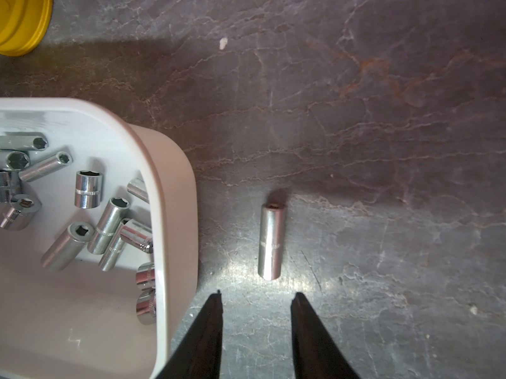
If the arm reached for the image centre instead of the slim socket at [117, 207], which way would it be off from the slim socket at [117, 207], left or right? right
If the short socket at [87, 196] were slid left in the camera's view with the gripper held still, would the two get closer? no
